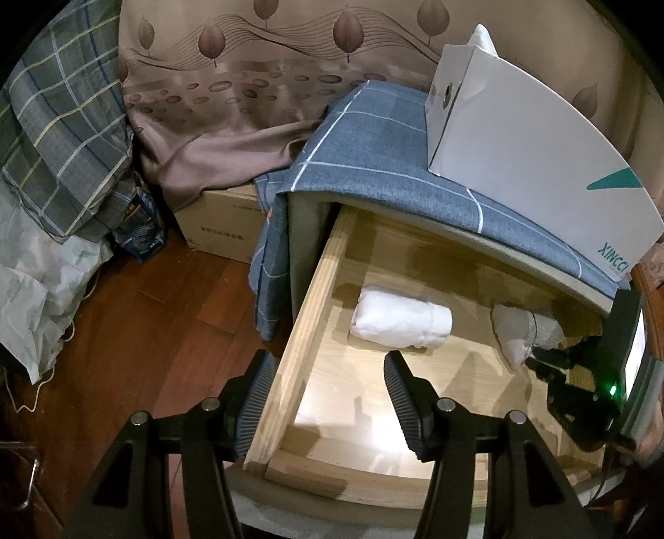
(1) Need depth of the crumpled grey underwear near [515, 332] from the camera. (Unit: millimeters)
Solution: The depth is 241 mm.
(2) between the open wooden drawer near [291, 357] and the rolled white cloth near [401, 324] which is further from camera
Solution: The rolled white cloth, by depth.
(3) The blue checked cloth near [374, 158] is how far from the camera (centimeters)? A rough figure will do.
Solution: 18 cm or so.
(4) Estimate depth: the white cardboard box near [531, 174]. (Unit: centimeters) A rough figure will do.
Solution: 14 cm, roughly.
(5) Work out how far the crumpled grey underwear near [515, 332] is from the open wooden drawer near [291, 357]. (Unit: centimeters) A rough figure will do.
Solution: My estimate is 26 cm.
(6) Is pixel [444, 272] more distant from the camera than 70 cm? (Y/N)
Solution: N
